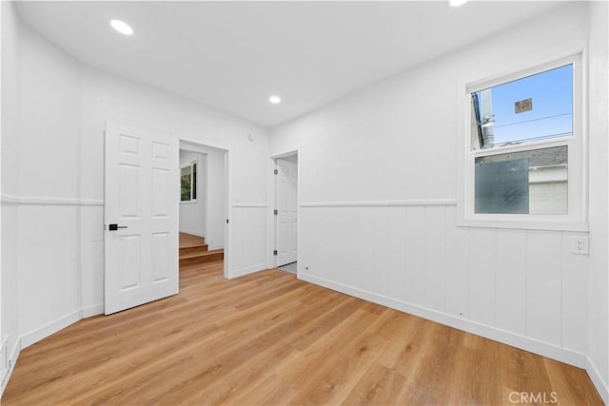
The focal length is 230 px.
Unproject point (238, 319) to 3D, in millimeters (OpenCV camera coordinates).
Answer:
(-656, 1161, 2311)

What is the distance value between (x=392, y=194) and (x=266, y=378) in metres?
2.06

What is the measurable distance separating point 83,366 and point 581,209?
3.68m

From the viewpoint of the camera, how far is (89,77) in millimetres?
2436

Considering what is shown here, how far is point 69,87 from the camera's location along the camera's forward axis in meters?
2.26

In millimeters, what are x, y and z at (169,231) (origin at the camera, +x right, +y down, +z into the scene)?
(-1698, 360, 2938)

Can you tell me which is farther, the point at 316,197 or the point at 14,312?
the point at 316,197

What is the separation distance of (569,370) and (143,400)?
108 inches

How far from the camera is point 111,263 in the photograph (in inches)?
97.0

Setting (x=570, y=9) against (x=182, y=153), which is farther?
(x=182, y=153)

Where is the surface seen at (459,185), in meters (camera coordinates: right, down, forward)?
(1.42, -0.16, 2.14)

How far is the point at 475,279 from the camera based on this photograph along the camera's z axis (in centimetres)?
206

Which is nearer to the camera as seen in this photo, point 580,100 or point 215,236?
point 580,100

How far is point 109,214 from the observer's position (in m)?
2.46

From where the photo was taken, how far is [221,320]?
7.51 feet

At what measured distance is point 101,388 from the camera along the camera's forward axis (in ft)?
4.69

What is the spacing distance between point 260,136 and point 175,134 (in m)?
1.41

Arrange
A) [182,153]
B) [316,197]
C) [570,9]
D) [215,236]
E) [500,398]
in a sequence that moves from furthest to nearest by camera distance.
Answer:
[182,153], [215,236], [316,197], [570,9], [500,398]

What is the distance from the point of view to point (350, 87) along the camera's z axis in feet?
9.48

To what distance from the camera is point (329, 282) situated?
10.5 feet

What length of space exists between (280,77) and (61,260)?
111 inches

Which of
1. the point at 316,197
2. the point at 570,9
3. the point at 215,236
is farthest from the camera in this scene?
the point at 215,236

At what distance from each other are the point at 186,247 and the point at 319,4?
4.74 metres
